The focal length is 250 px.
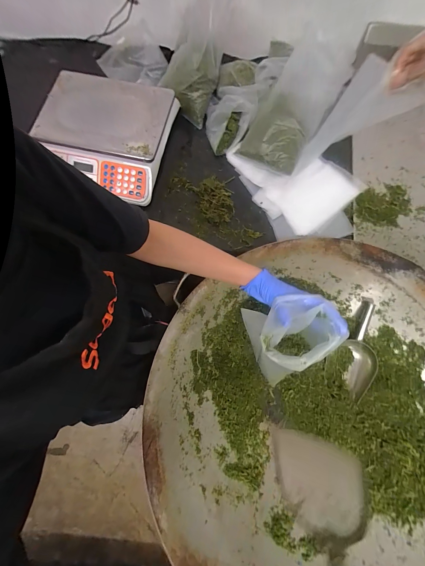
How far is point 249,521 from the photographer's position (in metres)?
0.55

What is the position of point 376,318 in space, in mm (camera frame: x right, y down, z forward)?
(462, 101, 696)

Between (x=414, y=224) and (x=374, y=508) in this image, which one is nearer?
(x=374, y=508)

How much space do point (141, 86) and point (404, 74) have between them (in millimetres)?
585

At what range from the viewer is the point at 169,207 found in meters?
0.68

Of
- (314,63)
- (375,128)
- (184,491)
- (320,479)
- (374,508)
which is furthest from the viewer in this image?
(375,128)

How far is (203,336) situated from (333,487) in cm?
38.4

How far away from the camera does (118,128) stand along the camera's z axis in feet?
2.02

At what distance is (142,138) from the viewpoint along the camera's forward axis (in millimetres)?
606

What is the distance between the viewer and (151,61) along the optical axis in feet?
2.54

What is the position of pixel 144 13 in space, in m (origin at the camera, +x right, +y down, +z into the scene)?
(-0.202, -0.793, 0.726)

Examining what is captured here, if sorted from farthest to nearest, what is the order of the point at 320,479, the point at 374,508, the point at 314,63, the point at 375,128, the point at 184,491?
1. the point at 375,128
2. the point at 314,63
3. the point at 374,508
4. the point at 184,491
5. the point at 320,479

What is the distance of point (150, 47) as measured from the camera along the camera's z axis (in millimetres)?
767

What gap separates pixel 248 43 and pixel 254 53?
0.184 feet

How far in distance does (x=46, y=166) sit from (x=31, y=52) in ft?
2.97

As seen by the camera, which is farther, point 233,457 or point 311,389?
point 311,389

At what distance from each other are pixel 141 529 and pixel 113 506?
17.3 centimetres

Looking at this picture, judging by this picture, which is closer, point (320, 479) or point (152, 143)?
point (320, 479)

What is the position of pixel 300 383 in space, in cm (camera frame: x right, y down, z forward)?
(25.1, 28.6, 70.3)

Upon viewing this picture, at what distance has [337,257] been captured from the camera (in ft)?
2.12

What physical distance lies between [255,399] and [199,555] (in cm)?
33.1

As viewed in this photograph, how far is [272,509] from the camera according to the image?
58.2 cm

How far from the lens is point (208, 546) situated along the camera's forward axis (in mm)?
476
